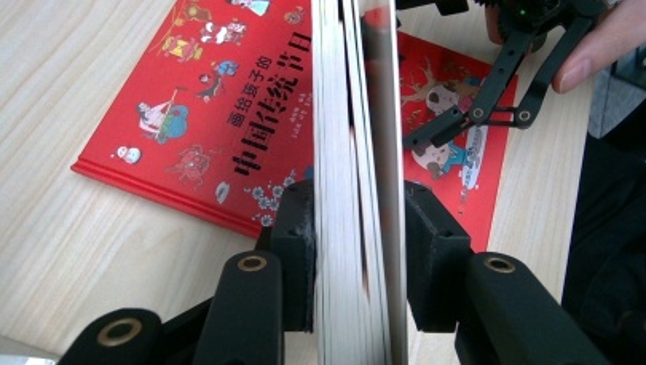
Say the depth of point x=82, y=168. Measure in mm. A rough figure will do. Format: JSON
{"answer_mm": 197}
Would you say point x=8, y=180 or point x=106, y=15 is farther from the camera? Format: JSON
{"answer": "point x=106, y=15"}
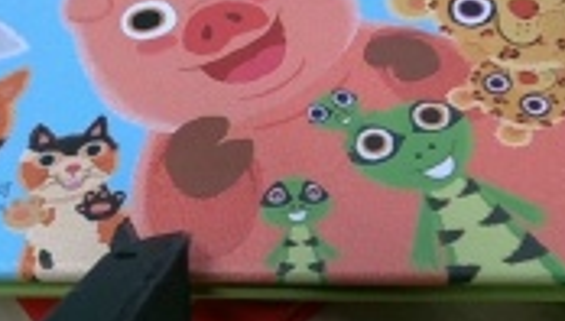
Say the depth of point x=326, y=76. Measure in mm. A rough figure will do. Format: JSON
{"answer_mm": 108}
